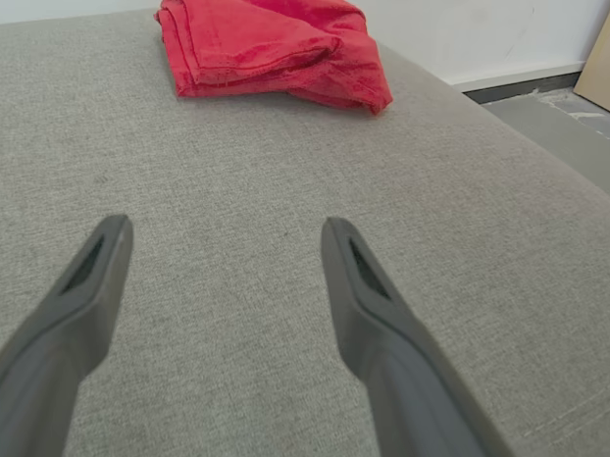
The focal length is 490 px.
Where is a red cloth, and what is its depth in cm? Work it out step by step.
Location: (258, 36)
Endpoints: (162, 34), (378, 54)
Size in the image = sqrt((378 - 162)**2 + (54 - 34)**2) = 217 px
Actual size ~ 14.2 cm
Depth = focal length * actual size / size in the image = 490 * 14.2 / 217 = 32.1 cm
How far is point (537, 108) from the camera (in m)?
1.13
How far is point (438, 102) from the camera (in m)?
0.35
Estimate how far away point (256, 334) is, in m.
0.20
